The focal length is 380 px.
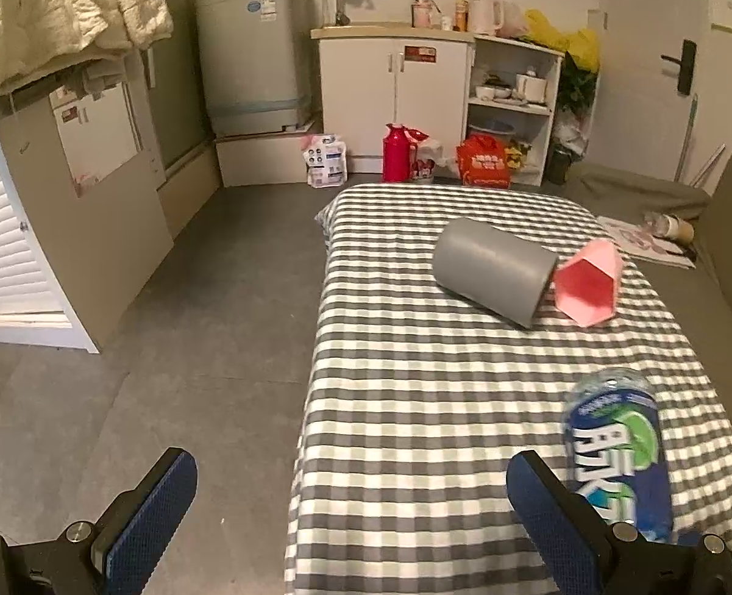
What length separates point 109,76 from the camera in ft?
2.640

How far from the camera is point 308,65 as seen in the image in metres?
1.629

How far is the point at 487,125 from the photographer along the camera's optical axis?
185.0 centimetres

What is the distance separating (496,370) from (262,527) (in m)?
0.595

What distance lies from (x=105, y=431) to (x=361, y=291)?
84.9 centimetres

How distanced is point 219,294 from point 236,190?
894 millimetres

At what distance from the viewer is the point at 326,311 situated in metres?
0.331

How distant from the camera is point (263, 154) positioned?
176.8 centimetres

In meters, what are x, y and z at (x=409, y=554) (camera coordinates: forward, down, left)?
(0.175, 0.144, -0.027)

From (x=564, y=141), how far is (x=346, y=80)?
130.9 cm

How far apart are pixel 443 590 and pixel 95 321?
119.2 centimetres

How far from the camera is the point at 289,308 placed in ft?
3.641

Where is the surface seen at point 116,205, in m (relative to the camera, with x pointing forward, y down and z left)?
(1.025, -0.337, 0.823)

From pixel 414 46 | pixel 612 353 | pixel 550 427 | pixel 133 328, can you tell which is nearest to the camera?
pixel 550 427

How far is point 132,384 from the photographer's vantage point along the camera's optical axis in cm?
87.2

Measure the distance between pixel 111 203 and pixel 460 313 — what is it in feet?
3.874

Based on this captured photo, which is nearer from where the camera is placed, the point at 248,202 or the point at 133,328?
the point at 133,328

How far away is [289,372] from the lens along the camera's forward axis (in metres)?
0.919

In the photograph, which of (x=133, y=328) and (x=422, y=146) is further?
(x=422, y=146)

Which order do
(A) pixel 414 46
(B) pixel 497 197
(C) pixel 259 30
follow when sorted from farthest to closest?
(A) pixel 414 46
(C) pixel 259 30
(B) pixel 497 197

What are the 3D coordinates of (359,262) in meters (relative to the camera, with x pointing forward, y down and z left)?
(0.390, -0.037, 0.007)

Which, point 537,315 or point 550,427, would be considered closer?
point 550,427

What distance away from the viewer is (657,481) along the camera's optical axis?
133mm
